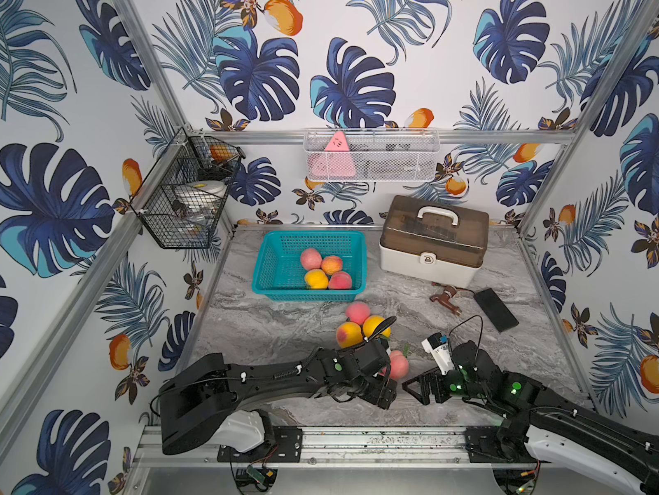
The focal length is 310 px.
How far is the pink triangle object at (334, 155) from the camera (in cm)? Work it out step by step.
Opposite edges: (334, 133), (334, 177)
Physical span ≈ 12.4 cm
Span in the image = 177 - 133 = 44 px
Distance = focal length · physical span / span in the image = 310 · 12.4 / 44 = 87.4 cm
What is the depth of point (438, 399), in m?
0.681
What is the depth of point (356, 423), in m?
0.797
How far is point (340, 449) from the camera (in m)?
0.770
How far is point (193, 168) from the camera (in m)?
0.966
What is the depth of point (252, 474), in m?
0.727
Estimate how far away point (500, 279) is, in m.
1.083
